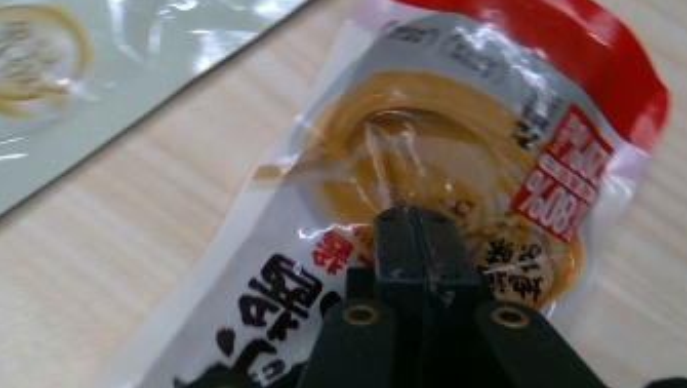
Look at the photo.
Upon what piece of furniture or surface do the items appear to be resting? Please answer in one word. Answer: Table
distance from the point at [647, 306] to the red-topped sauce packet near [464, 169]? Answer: Approximately 0.071 meters
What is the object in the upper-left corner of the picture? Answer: It is part of a shiny, pale greenish-grey packet with a round, yellowish picture on it.
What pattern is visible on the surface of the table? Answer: Light wood grain
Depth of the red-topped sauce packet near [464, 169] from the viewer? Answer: Approximately 0.102 meters
